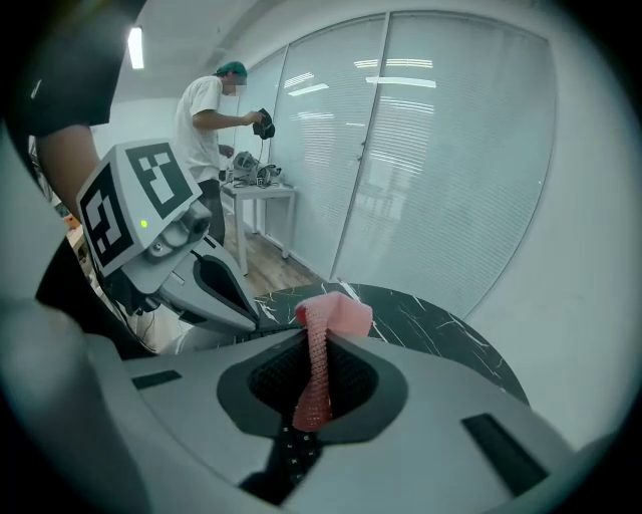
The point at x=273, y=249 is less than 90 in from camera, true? yes
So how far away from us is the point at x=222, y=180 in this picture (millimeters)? Estimated at 1125 mm.
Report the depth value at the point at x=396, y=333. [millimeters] Looks like 267 mm.
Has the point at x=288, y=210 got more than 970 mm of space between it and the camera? yes
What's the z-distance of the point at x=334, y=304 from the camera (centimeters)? Looks like 12.0 cm.
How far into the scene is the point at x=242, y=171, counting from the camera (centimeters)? I'd say 106.3 cm.
